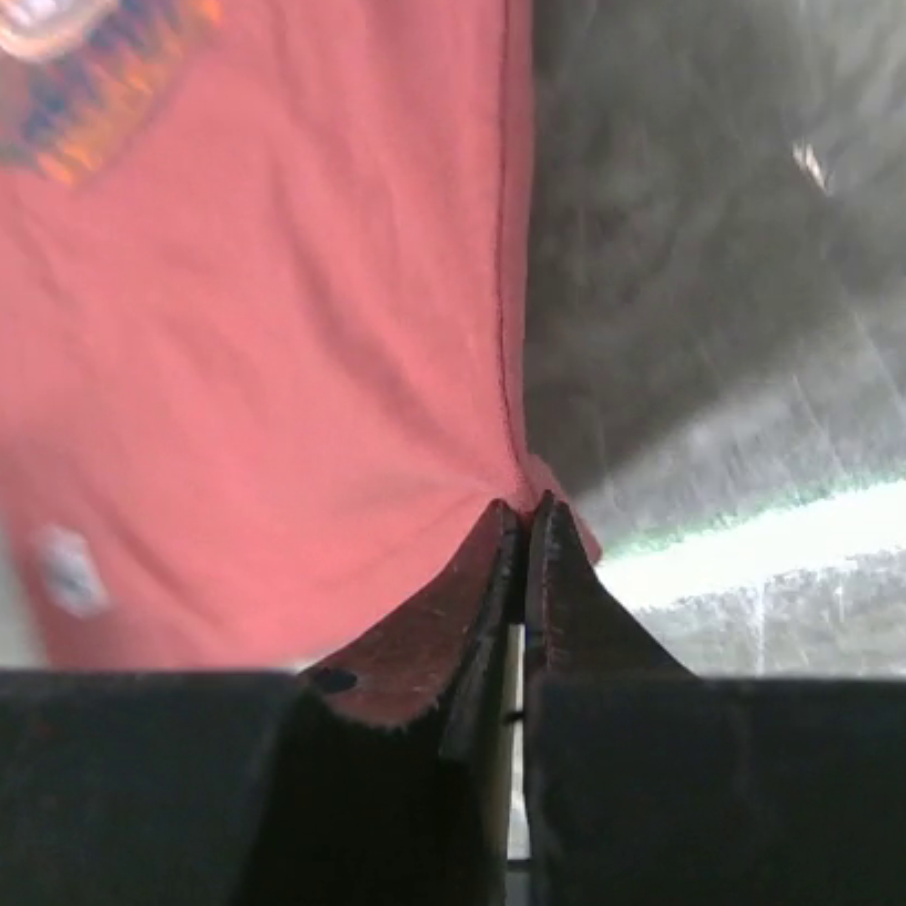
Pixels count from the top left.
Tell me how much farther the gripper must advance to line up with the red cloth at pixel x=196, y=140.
0.208 m
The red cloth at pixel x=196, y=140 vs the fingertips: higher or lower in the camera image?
higher
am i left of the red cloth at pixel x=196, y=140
no
